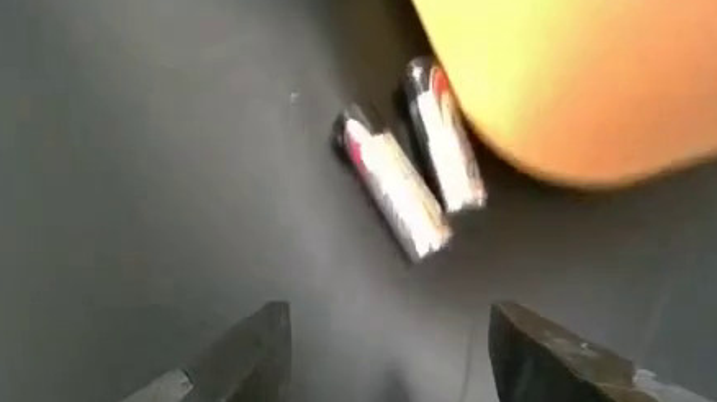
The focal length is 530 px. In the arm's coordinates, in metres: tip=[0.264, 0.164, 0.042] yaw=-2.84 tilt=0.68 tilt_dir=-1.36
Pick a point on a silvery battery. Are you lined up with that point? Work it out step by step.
Silvery battery: at (446, 149)
Spot straight below the gripper: (358, 348)
Error right in the picture ≈ 0.027 m
Error up in the picture ≈ 0.060 m
Picture right, in the arm's axes = (cos(yaw), sin(yaw)) = (cos(-2.84), sin(-2.84)) = (-0.955, -0.297)
Picture up, in the arm's axes = (-sin(yaw), cos(yaw)) = (0.297, -0.955)
Move = error right × picture right + error up × picture up = 0.027 × (-0.955, -0.297) + 0.060 × (0.297, -0.955) = (-0.008, -0.065) m
Goal = tip + move = (0.264, 0.164) + (-0.008, -0.065) = (0.256, 0.099) m
Length of the move = √((-0.008)² + (-0.065)²) = 0.065 m
Lined up (within 0.02 m)? 0.065 ≥ 0.02, so no
